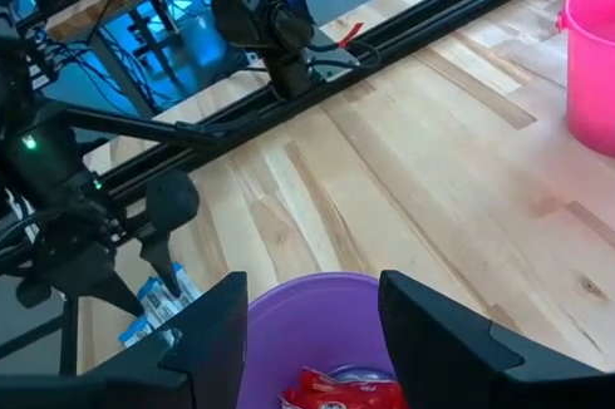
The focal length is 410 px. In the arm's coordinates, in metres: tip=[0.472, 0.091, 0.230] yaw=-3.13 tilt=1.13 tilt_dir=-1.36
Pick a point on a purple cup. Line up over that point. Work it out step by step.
Purple cup: pixel (314, 319)
Where the gripper would land: below the picture
Offset right in the picture ≈ -0.050 m
Offset up in the picture ≈ 0.073 m
Picture right, in the arm's axes = (cos(yaw), sin(yaw)) = (cos(-3.13), sin(-3.13)) = (-1.000, -0.012)
Picture up, in the arm's axes = (-sin(yaw), cos(yaw)) = (0.012, -1.000)
Move = offset right × picture right + offset up × picture up = -0.050 × (-1.000, -0.012) + 0.073 × (0.012, -1.000) = (0.051, -0.072) m
Target = tip + move = (0.472, 0.091) + (0.051, -0.072) = (0.523, 0.019) m
Distance to move = √(0.051² + (-0.072)²) = 0.088 m
Lined up already (within 0.02 m)? 0.088 ≥ 0.02, so no
